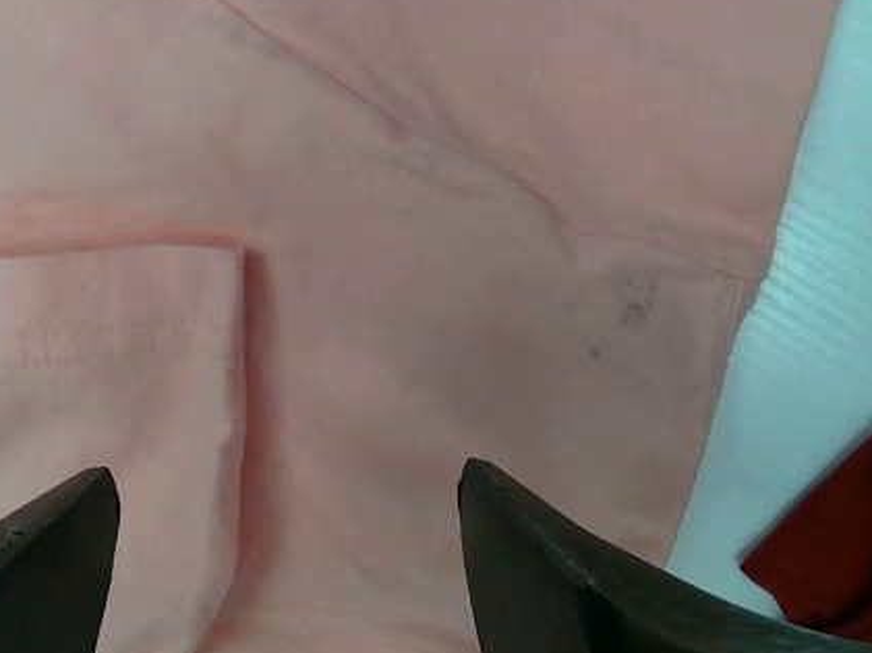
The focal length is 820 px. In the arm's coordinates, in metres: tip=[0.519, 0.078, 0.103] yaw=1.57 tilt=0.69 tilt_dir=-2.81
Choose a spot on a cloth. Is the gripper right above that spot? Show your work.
Cloth: pixel (282, 193)
Spot straight below the gripper: (358, 397)
Gap right in the image: about -0.018 m
Gap up in the image: about 0.050 m
Image right, in the arm's axes = (cos(yaw), sin(yaw)) = (cos(1.57), sin(1.57)) = (0.001, 1.000)
Image up, in the arm's axes = (-sin(yaw), cos(yaw)) = (-1.000, 0.001)
Move = gap right * image right + gap up * image up = -0.018 * (0.001, 1.000) + 0.050 * (-1.000, 0.001) = (-0.050, -0.018) m
Goal = tip + move = (0.519, 0.078) + (-0.050, -0.018) = (0.469, 0.060) m
Length of the move = sqrt((-0.050)^2 + (-0.018)^2) = 0.053 m
Lined up (within 0.02 m)? 0.053 >= 0.02, so no
